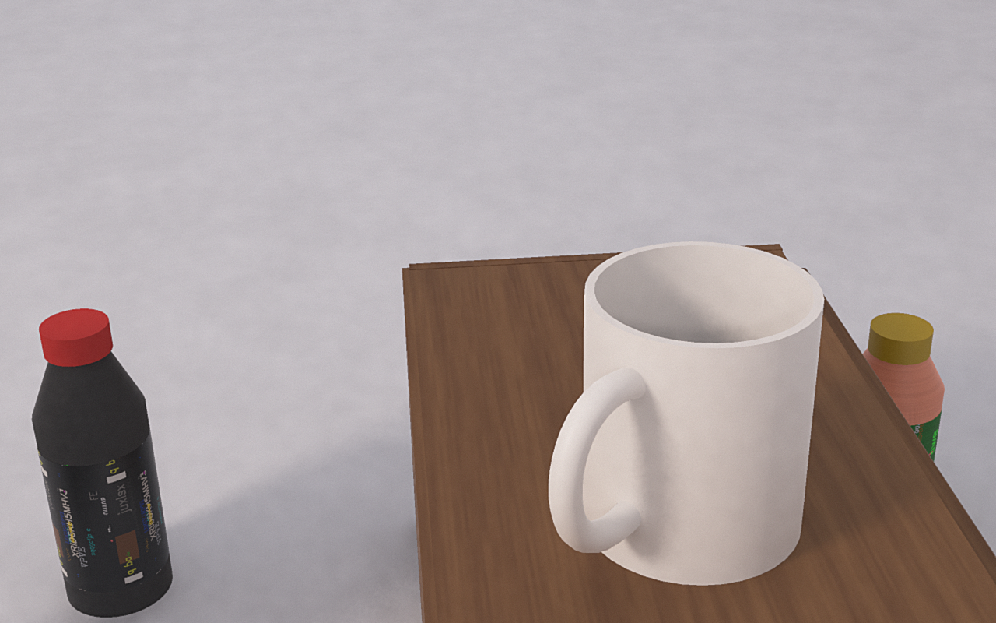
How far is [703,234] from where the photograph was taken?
1035mm

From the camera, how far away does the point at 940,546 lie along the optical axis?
0.462 metres

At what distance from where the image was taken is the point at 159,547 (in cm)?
66.4

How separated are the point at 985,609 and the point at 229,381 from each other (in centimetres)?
52.9

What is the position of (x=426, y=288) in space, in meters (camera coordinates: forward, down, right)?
(0.638, -0.010, -0.032)

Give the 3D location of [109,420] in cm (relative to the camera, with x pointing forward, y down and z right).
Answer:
(61.9, 4.8, -17.2)

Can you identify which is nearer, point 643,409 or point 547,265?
point 643,409

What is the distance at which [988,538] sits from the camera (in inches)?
27.68

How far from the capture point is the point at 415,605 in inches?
26.18

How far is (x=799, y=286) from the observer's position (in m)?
0.450

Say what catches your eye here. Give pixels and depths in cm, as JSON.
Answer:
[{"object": "bottle", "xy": [99, 470], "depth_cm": 62.4}]

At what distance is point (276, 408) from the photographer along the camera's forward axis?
0.827 metres

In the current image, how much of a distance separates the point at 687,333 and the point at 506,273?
178 mm

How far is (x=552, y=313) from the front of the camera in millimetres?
614

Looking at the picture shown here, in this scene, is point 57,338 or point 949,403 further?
point 949,403

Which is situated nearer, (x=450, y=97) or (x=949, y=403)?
(x=949, y=403)

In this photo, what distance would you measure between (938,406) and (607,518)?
31.2 centimetres

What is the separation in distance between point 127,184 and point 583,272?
1.993 feet
